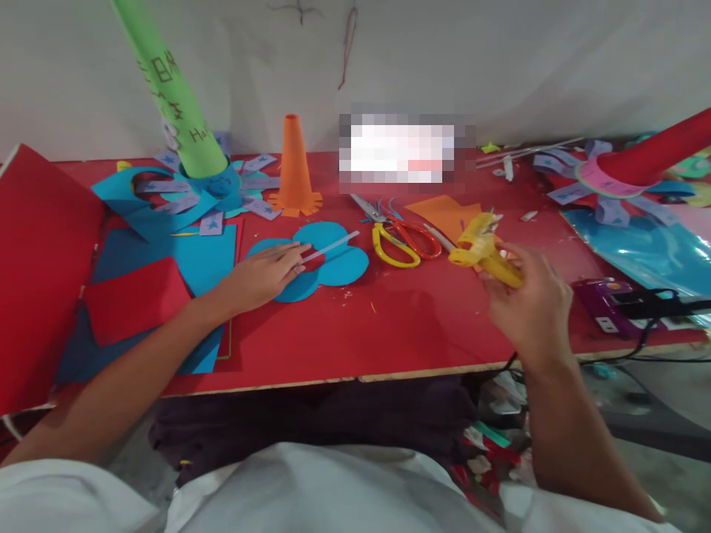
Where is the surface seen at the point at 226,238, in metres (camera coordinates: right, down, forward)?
(-0.216, -0.063, 0.360)

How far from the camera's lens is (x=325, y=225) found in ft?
1.275

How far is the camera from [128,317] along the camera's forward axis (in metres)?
0.270

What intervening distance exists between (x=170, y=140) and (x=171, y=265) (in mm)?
236

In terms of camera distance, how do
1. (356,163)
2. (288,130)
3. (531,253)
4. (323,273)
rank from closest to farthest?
1. (288,130)
2. (531,253)
3. (323,273)
4. (356,163)

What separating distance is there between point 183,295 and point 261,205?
0.796ft

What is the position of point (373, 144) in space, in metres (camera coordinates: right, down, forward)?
(0.040, -0.408, 0.626)

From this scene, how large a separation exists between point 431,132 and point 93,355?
0.852m

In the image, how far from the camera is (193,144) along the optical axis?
0.292 m

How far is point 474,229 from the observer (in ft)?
1.082

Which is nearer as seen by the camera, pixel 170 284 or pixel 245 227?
pixel 170 284

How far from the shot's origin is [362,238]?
1.365 feet

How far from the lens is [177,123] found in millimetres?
263

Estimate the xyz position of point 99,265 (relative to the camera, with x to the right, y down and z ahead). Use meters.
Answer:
(-0.404, -0.002, 0.297)

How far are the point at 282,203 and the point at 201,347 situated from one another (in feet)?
1.082

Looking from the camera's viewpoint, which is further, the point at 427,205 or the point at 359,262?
the point at 427,205

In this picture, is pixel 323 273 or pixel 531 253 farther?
pixel 323 273

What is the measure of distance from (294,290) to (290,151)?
243mm

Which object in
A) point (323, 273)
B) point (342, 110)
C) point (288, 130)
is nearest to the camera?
point (288, 130)

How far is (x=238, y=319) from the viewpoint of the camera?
306 mm

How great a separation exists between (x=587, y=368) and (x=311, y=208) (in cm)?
156.2

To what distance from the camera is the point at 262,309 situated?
32.1cm

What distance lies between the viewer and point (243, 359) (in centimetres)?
28.6
